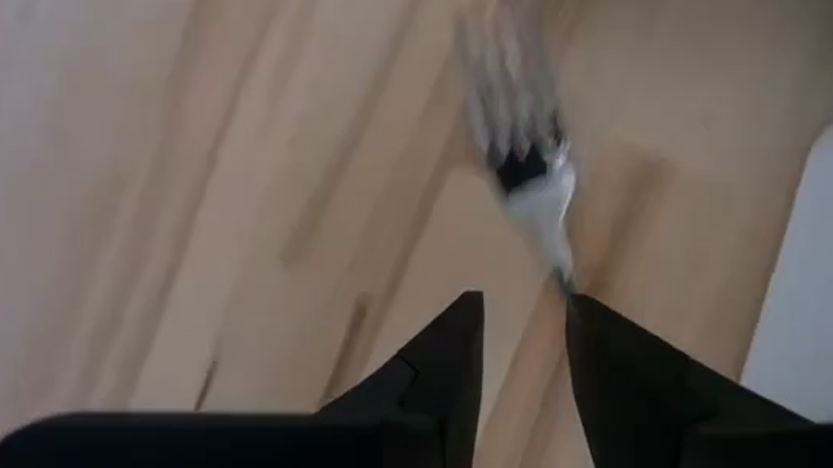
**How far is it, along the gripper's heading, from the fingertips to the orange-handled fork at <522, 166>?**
Estimated 0.061 m.

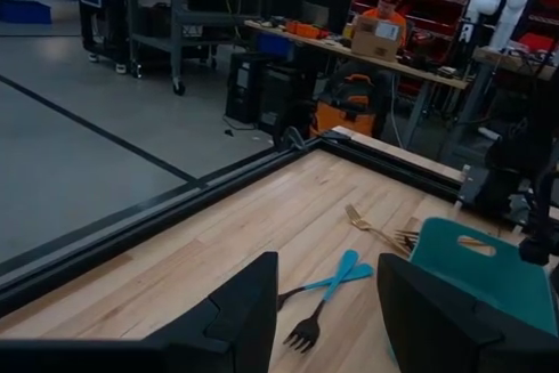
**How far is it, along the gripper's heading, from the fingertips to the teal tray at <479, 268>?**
Estimated 0.325 m.

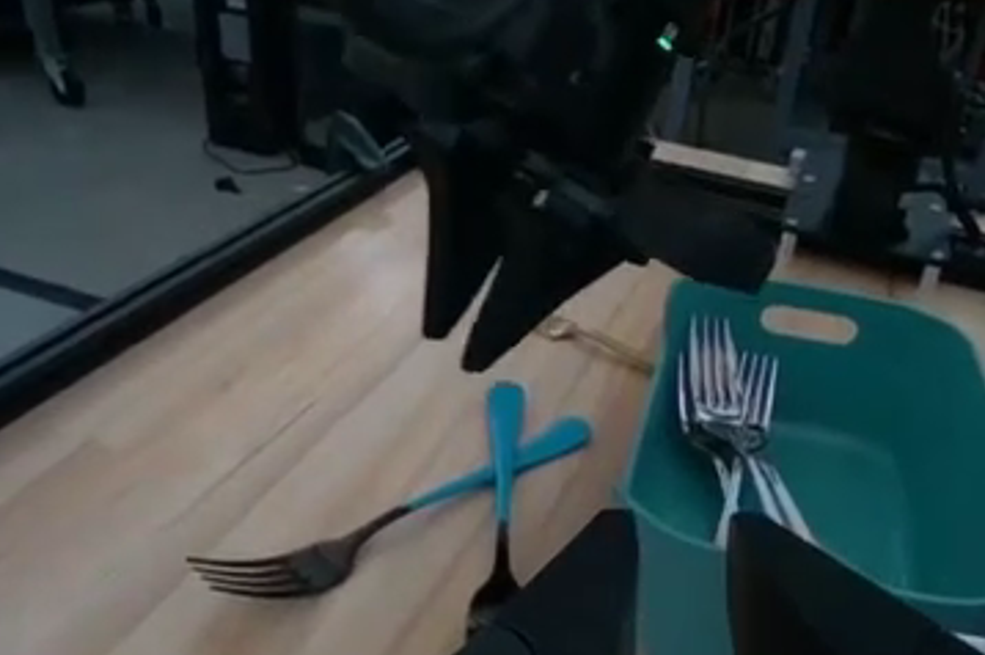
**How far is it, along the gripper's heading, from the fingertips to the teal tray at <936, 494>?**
Estimated 0.271 m.

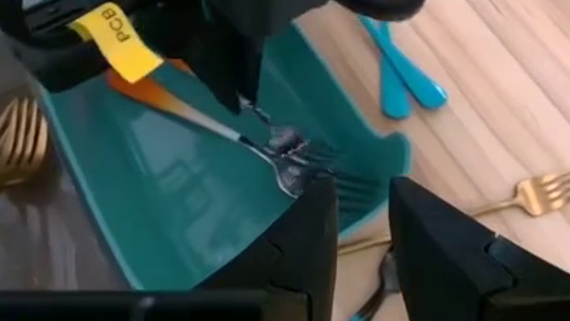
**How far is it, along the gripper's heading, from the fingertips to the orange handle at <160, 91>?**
Estimated 0.205 m.

